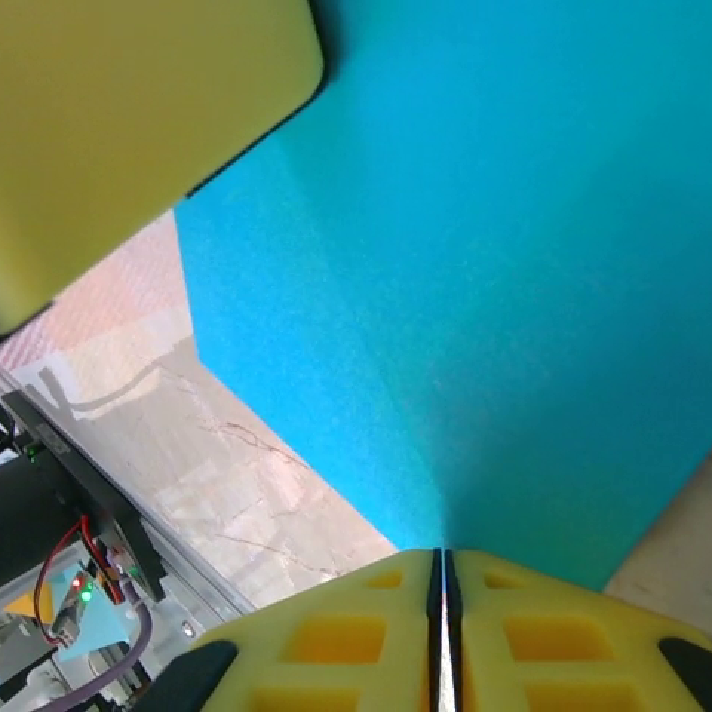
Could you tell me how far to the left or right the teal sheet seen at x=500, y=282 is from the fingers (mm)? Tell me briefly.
Best guess: 5mm to the right.
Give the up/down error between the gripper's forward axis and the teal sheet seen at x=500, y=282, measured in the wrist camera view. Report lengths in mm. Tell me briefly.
Just 52mm up.
